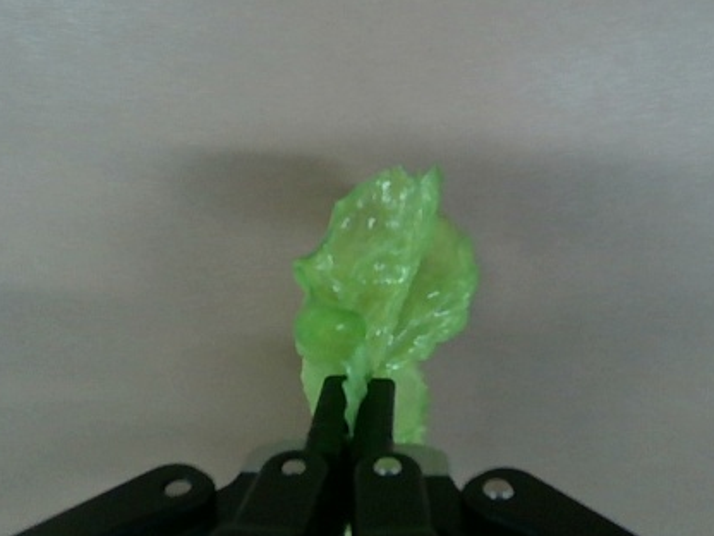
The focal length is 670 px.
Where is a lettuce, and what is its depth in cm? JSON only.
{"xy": [385, 286], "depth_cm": 16.2}
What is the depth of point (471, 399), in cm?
25.2
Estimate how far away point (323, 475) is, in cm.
11.7
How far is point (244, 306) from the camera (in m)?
0.229
